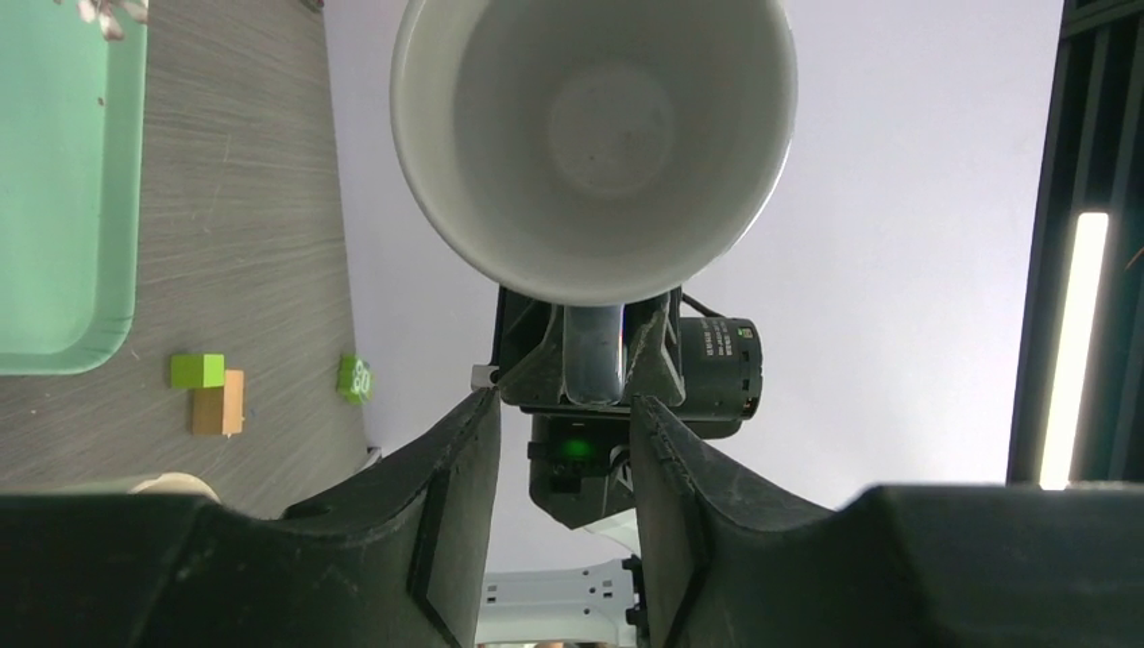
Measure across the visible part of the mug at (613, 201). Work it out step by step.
Real size ≈ 6.1 cm
Edge pixels: (417, 201), (765, 201)
Size in pixels = 765 - 417 = 348 px
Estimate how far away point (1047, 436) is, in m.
2.06
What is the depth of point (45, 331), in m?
0.32
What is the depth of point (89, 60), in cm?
35.2
